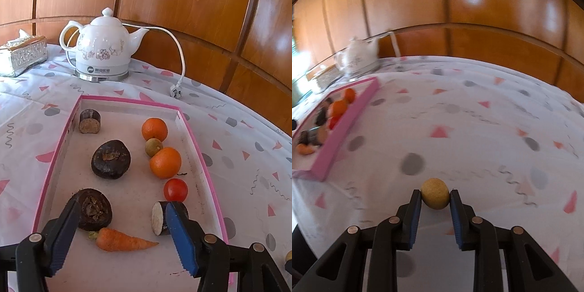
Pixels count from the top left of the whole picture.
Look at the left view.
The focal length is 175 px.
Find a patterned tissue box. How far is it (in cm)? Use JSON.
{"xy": [19, 54], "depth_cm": 39.1}
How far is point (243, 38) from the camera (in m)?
0.31
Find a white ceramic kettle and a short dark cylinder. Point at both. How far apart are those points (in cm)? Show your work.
White ceramic kettle: pixel (102, 47), depth ≈ 35.1 cm
Short dark cylinder: pixel (89, 121), depth ≈ 24.9 cm
Gap across the image ≈ 20.6 cm
Depth gap = 35.1 - 24.9 = 10.2 cm
Straight-line distance = √(gap across the image² + depth gap²) = √(20.6² + 10.2²) = 23.0 cm
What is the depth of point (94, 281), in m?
0.13
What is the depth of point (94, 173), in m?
0.21
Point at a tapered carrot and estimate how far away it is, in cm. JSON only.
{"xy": [123, 240], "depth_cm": 14.7}
